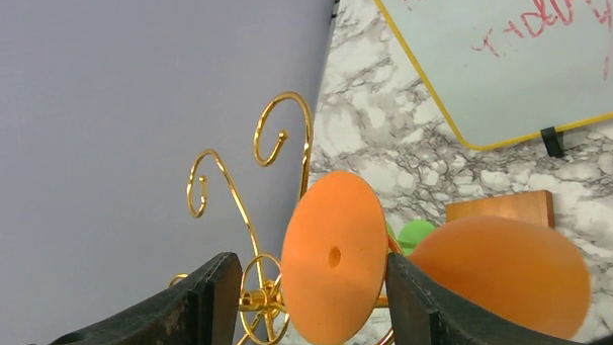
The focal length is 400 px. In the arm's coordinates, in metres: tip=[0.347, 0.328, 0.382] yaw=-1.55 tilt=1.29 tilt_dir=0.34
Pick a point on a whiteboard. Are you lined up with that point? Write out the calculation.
Whiteboard: at (520, 51)
Spot straight below the gripper: (347, 267)
Gap right in the picture ≈ 0.004 m
Gap up in the picture ≈ 0.223 m
Picture right, in the arm's axes = (cos(yaw), sin(yaw)) = (cos(-1.55), sin(-1.55)) = (0.021, -1.000)
Picture up, in the arm's axes = (-sin(yaw), cos(yaw)) = (1.000, 0.021)
Move = gap right × picture right + gap up × picture up = 0.004 × (0.021, -1.000) + 0.223 × (1.000, 0.021) = (0.223, 0.001) m
New position = tip + move = (0.347, 0.328) + (0.223, 0.001) = (0.570, 0.329) m
Distance to move = √(0.223² + 0.001²) = 0.223 m
Lined up (within 0.02 m)? 0.223 ≥ 0.02, so no
